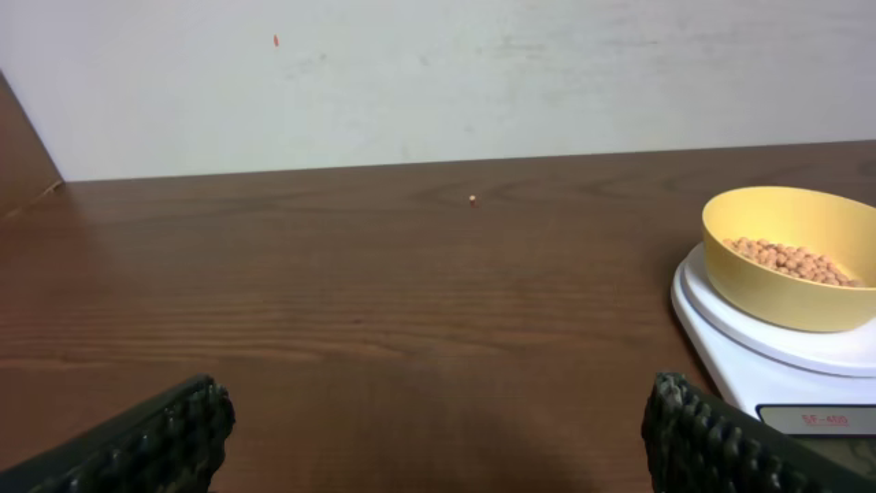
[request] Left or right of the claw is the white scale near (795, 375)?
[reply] Right.
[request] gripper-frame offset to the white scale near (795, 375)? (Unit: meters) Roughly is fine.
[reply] Right: 0.21 m, down: 0.11 m and forward: 0.13 m.
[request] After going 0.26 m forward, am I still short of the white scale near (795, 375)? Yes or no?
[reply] No.
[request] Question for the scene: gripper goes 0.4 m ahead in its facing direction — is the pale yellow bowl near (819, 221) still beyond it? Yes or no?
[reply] No.
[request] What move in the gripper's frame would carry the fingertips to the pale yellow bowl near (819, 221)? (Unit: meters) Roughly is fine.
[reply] Right: 0.27 m, down: 0.05 m and forward: 0.22 m.
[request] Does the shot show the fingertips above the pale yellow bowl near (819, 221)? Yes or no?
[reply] No.
